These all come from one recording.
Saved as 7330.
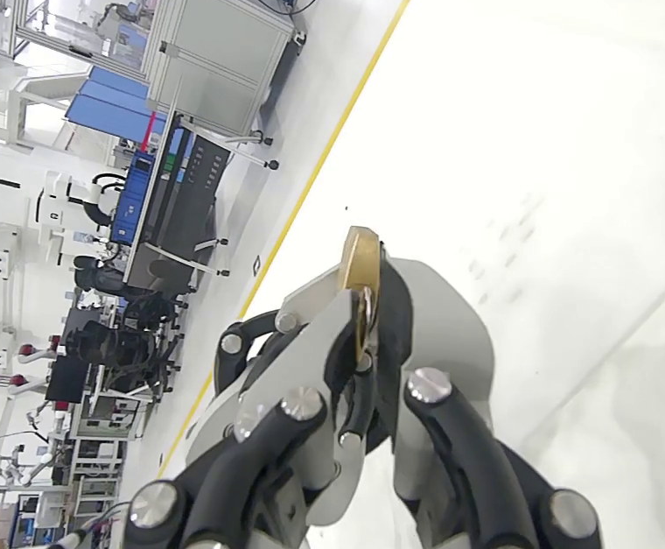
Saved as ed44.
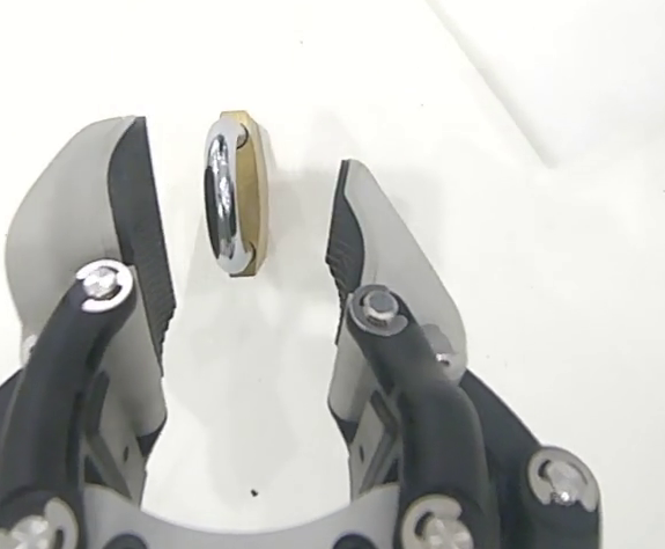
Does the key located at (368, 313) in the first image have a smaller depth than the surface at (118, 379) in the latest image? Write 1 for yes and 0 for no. 0
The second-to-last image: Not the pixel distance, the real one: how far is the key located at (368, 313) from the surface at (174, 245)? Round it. 12ft
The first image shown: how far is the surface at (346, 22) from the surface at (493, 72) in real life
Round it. 8ft
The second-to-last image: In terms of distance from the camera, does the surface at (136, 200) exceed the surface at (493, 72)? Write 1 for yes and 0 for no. 1
